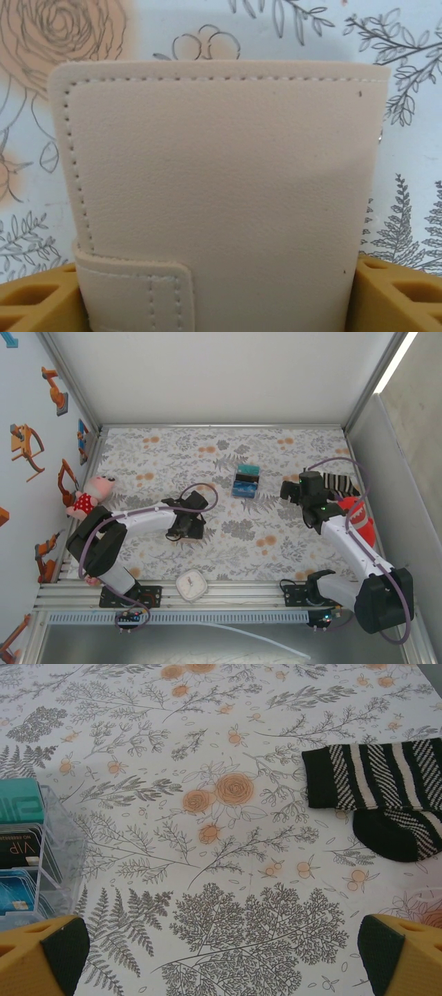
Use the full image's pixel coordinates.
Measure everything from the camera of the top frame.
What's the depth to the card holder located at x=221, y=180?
Its depth is about 57 millimeters.

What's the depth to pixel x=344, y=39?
Its depth is about 76 millimeters.

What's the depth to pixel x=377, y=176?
Its depth is about 86 millimeters.

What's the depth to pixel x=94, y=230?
Its depth is about 60 millimeters.

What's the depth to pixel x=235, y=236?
Its depth is about 61 millimeters.

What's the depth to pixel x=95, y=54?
Its depth is about 79 millimeters.

